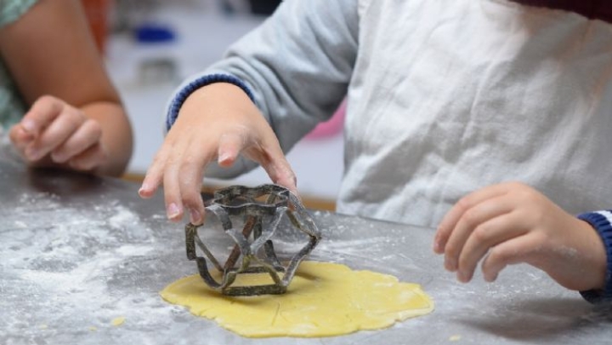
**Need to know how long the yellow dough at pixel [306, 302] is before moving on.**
approx. 17.2 centimeters

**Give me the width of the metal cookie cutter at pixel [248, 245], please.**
approx. 8.3 centimeters

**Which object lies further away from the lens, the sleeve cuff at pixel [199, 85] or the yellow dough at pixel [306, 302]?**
the sleeve cuff

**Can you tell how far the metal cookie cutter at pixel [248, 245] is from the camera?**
approx. 98.7 centimeters

